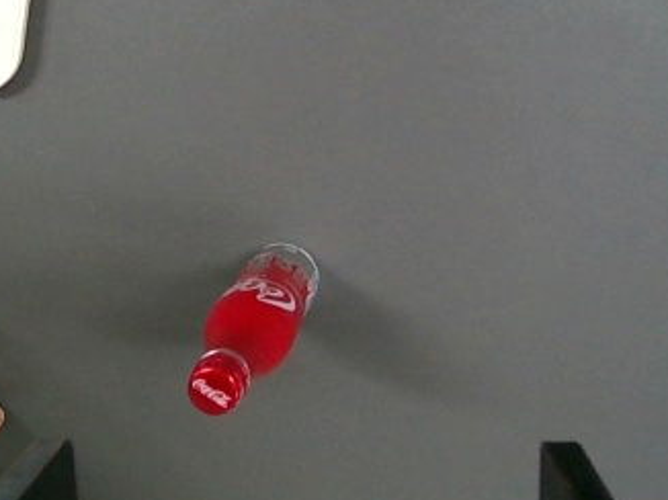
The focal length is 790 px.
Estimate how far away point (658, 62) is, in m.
0.525
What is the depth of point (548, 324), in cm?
56.5
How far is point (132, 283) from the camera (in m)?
0.586
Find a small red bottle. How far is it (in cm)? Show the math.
Pixel: (253, 324)
Endpoints: (213, 307), (287, 350)
Size in pixels = √((287 - 213)² + (350 - 307)²) = 86 px
Real size ≈ 5.0 cm
Distance = focal length × real size / size in pixels = 790 × 5.0 / 86 = 45.9 cm
